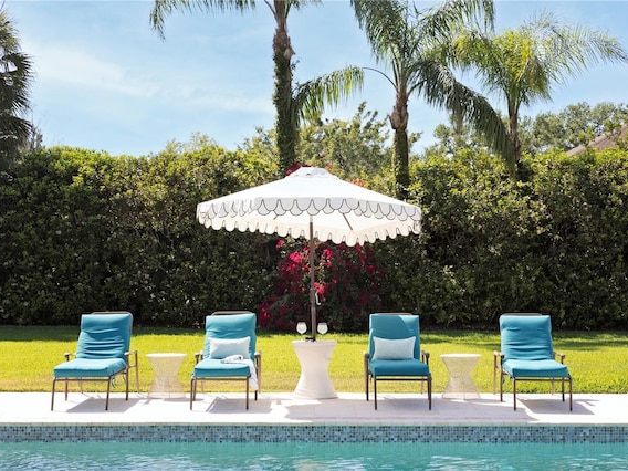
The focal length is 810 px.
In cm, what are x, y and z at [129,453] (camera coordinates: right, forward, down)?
(-183, 806, 218)

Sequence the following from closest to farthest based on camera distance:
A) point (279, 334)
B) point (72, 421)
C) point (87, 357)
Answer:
point (72, 421) → point (87, 357) → point (279, 334)

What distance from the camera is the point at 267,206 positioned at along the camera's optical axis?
28.9 feet

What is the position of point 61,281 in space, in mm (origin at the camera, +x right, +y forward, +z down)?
(-5886, 18864, 1069)

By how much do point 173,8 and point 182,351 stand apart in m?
8.85

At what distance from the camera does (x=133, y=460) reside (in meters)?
7.82

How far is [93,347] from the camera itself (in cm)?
1015

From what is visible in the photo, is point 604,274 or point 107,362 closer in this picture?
point 107,362

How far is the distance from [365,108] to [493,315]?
92.3 feet

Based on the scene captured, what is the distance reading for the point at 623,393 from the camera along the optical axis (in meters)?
10.7

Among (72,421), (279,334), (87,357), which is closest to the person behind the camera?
(72,421)

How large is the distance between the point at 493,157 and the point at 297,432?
1166 centimetres

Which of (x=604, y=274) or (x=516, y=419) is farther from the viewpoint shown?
(x=604, y=274)

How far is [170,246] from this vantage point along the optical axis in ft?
62.8

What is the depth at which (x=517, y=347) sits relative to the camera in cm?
1001

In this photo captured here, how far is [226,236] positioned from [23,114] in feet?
17.6

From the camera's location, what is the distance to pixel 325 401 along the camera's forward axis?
9796 mm

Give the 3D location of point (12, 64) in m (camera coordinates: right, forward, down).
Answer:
(-6.90, 18.55, -3.91)

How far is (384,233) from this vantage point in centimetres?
1078

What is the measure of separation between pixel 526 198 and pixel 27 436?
501 inches

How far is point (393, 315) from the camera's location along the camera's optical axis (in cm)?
1020

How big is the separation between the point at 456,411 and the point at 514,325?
5.41 feet

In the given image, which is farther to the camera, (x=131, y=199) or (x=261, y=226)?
(x=131, y=199)
